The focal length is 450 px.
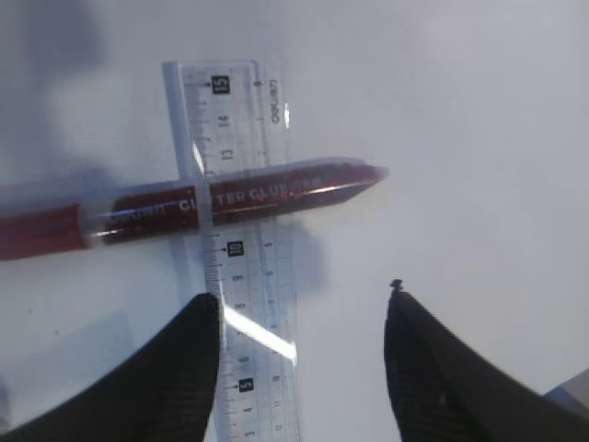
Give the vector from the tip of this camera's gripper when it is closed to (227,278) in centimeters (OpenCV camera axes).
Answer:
(-2.4, -0.8, 2.7)

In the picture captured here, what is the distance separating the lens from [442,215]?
17.0 centimetres

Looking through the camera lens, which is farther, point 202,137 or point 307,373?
point 307,373

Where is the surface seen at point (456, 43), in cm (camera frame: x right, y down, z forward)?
(5.7, -5.7, 16.0)

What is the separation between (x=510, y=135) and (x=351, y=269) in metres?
0.08

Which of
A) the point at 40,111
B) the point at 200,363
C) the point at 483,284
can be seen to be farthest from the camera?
the point at 483,284

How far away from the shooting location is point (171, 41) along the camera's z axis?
14.0cm

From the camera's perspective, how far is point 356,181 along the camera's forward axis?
0.486ft

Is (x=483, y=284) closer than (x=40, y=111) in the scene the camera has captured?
No

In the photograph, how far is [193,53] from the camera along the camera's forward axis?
0.14 meters

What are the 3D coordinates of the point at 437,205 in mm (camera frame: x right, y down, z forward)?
(53, 0, 169)

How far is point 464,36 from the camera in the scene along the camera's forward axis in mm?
161

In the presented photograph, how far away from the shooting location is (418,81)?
0.16m

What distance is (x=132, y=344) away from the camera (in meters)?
0.15

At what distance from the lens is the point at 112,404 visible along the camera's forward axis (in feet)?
0.23

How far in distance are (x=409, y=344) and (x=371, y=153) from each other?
3.09 inches

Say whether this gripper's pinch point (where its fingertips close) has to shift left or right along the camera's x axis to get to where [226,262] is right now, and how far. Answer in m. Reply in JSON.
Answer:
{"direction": "left", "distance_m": 0.024}

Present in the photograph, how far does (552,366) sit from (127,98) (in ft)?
0.64

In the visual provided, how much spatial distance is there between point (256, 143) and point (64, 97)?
5.8 cm

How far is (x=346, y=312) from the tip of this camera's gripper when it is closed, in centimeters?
5.0

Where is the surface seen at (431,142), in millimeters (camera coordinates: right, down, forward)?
(49, -23, 164)

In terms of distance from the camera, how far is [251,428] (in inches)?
6.42

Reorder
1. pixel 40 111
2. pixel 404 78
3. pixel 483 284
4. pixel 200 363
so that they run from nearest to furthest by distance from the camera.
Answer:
pixel 200 363 < pixel 40 111 < pixel 404 78 < pixel 483 284

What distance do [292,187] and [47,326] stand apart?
0.293 ft

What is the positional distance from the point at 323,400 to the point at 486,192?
0.10 meters

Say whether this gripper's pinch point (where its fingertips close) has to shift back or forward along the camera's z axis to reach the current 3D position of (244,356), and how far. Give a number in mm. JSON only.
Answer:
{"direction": "forward", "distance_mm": 35}

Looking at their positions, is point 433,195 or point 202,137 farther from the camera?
point 433,195
